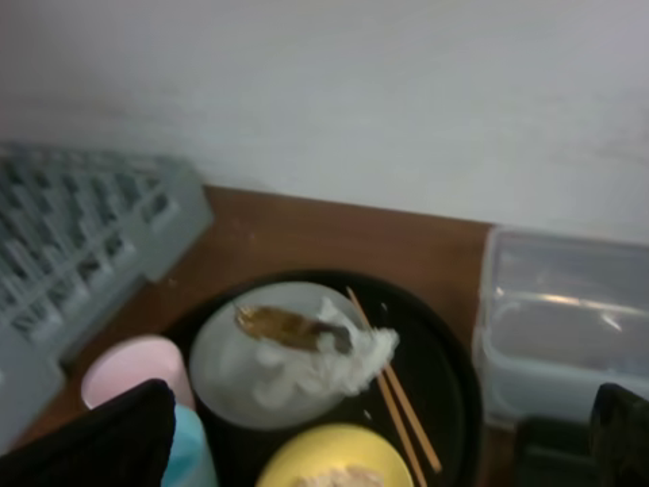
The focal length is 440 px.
closer_to_gripper the pink cup at 145,357 or the yellow bowl at 337,445: the yellow bowl
